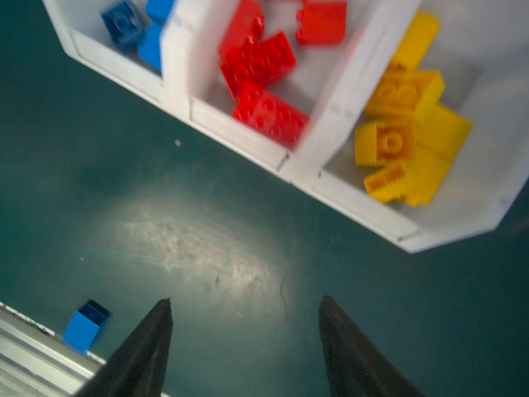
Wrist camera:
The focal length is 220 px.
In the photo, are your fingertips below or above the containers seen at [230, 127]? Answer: below
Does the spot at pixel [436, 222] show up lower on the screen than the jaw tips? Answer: no
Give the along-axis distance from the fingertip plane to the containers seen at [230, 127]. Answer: 12.9 cm
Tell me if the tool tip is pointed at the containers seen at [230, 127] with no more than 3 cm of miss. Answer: no
